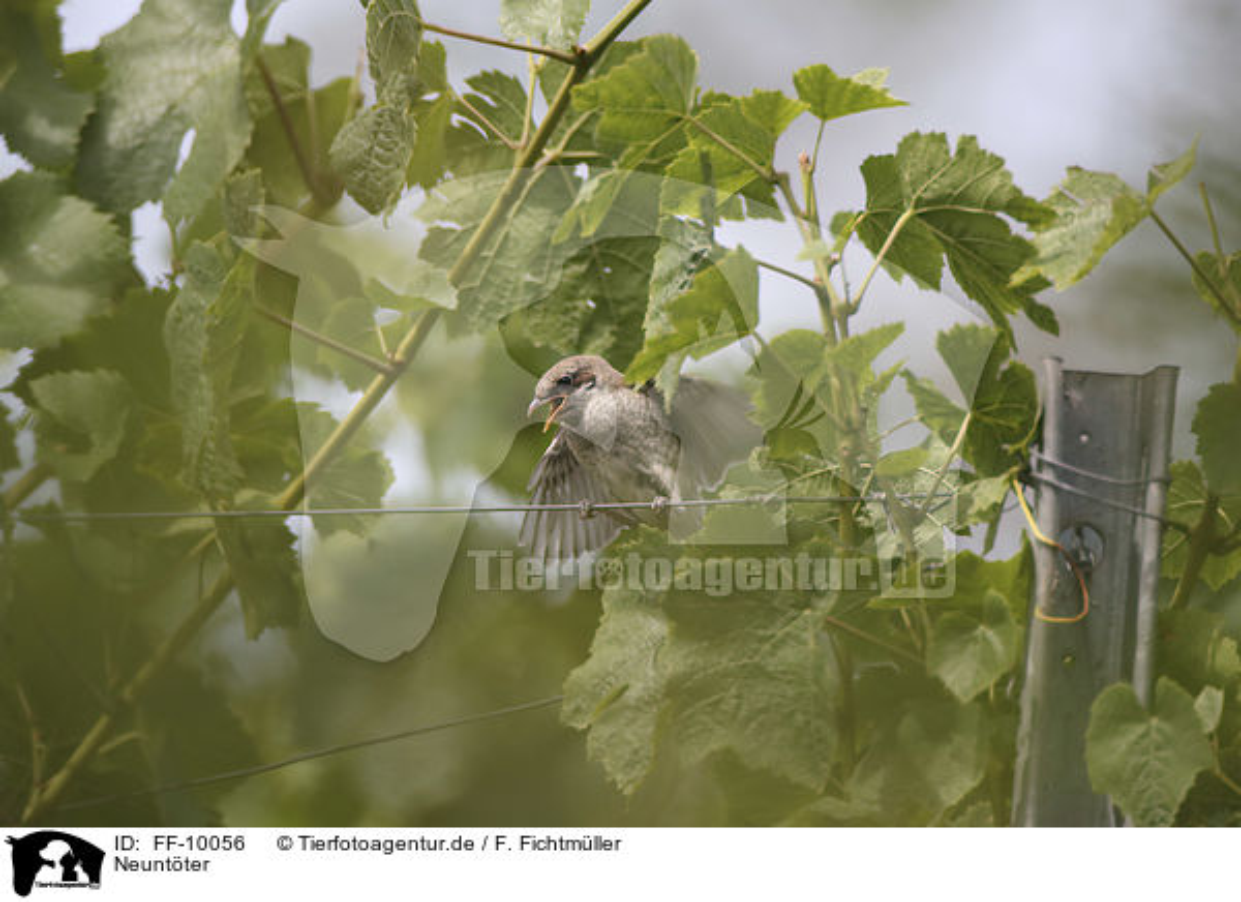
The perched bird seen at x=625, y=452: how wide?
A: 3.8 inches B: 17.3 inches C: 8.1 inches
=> A: 3.8 inches
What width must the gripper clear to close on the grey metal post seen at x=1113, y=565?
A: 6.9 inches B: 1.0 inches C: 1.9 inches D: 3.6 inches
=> C: 1.9 inches
